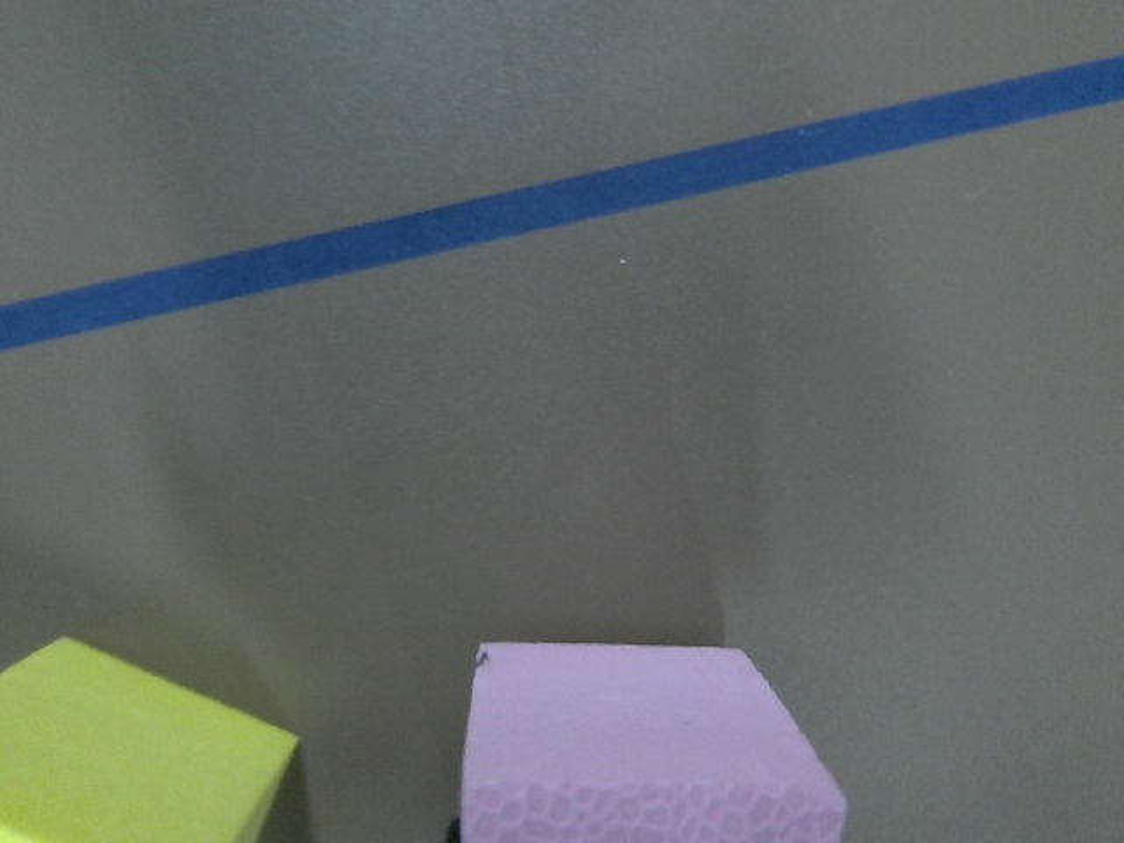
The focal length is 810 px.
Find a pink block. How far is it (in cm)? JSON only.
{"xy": [599, 742], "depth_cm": 13.8}
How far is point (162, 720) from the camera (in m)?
0.176
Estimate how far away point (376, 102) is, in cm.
18.5
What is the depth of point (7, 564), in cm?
19.0
